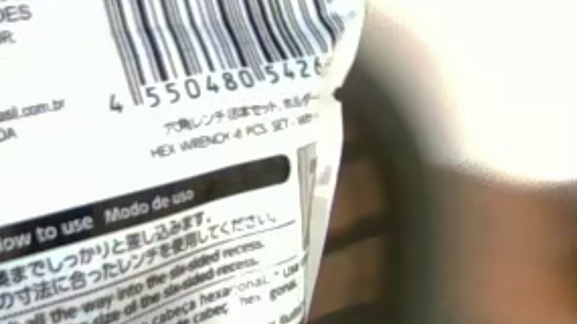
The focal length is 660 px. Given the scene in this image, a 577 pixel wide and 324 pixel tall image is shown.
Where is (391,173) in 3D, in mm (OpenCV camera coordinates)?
(95, 10, 645)

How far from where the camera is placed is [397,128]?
64.6 cm

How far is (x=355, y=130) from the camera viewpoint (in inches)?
25.44

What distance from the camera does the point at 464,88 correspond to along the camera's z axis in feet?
1.90

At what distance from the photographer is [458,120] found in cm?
61.8

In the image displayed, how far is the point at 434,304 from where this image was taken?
1.964 feet

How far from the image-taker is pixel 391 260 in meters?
0.60

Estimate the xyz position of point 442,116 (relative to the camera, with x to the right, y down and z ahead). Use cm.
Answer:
(13.4, -4.1, 61.4)

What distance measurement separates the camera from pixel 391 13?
0.51 metres

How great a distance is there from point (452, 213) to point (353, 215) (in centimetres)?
10.9

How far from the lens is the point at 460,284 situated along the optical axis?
0.62 m

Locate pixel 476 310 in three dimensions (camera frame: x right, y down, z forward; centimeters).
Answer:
(16.3, 13.1, 61.5)

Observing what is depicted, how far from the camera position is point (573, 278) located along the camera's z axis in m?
0.68

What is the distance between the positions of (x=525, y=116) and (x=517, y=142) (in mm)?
43
